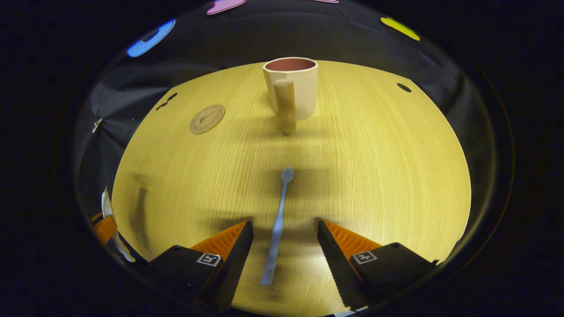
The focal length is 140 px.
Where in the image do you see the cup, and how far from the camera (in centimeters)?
[293, 86], 13.0 centimeters

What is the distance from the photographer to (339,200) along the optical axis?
0.157 metres

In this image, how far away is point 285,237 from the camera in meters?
0.143

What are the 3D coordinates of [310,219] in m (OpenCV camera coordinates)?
(0.033, 0.076, 0.151)

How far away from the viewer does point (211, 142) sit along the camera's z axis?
0.735ft

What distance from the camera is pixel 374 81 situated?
27.6cm

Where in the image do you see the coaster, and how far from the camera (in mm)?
(207, 119), 256 mm

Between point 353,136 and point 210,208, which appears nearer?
point 210,208

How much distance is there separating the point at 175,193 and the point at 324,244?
23.6 cm

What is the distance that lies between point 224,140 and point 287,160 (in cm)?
11.5

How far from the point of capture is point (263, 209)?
0.163 meters

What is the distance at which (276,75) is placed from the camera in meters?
0.146

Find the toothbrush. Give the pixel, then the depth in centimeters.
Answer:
[276, 229], 14.8 centimeters

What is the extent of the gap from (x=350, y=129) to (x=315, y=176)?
108 mm

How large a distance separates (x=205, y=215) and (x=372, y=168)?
0.803ft

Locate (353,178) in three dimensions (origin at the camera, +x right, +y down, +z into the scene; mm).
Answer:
(92, 25, 167)

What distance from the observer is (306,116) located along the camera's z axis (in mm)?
217

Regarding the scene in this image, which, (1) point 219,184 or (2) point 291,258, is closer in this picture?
(2) point 291,258

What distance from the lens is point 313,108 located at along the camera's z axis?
215 millimetres

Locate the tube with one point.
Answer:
(106, 205)
